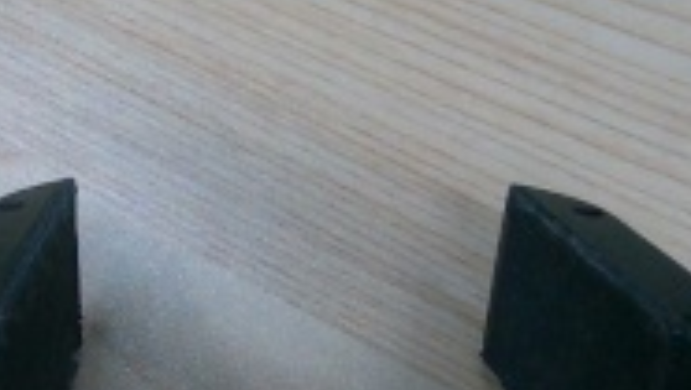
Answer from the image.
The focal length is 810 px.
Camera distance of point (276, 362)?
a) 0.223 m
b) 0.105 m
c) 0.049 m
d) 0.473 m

b

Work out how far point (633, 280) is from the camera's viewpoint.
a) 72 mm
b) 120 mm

a

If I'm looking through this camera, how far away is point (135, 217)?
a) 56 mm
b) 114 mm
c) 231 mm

b

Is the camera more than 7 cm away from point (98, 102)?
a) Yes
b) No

a

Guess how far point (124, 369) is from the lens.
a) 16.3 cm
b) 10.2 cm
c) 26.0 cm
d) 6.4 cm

b

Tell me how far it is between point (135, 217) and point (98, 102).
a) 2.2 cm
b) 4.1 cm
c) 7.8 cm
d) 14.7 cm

a

